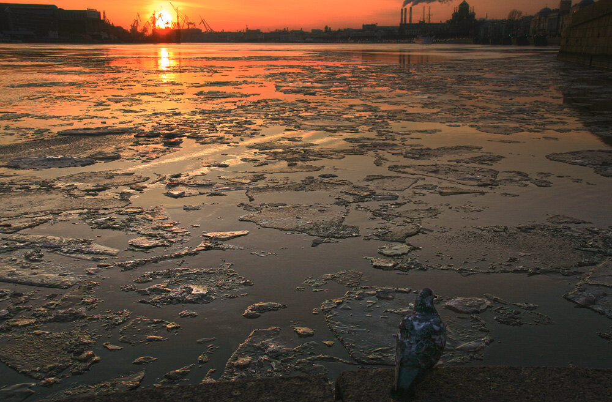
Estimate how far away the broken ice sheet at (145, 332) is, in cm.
197.0
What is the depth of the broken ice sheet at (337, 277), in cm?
241.0
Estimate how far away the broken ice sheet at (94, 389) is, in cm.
162.1
